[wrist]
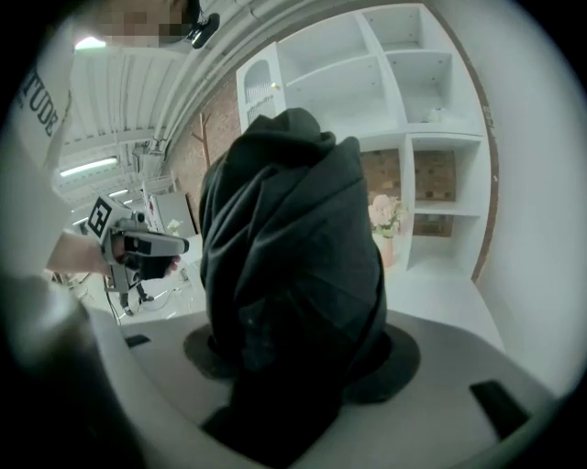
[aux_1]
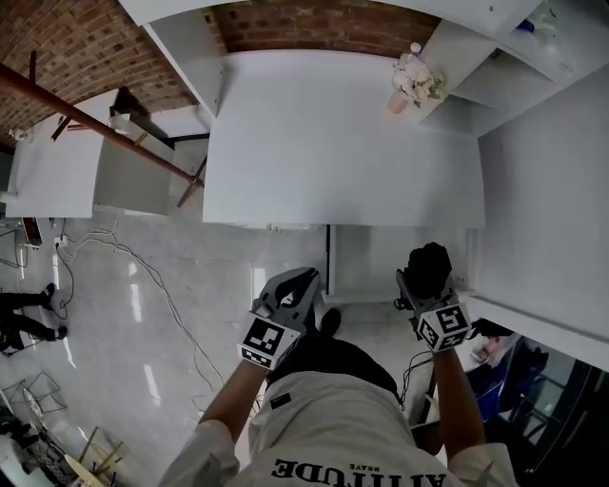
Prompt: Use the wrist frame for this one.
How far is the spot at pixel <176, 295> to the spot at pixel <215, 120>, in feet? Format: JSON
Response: {"result_ft": 7.6}

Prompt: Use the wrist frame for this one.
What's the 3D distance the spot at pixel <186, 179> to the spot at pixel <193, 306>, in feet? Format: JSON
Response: {"result_ft": 6.7}

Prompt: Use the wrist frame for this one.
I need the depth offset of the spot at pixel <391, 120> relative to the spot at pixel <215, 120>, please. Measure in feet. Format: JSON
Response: {"result_ft": -2.3}

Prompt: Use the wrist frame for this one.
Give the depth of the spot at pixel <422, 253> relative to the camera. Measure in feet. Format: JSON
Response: {"result_ft": 1.7}

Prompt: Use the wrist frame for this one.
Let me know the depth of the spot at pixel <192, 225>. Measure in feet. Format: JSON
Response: {"result_ft": 7.0}

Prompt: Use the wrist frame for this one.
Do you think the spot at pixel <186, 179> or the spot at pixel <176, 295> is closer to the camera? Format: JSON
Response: {"result": "spot at pixel <176, 295>"}

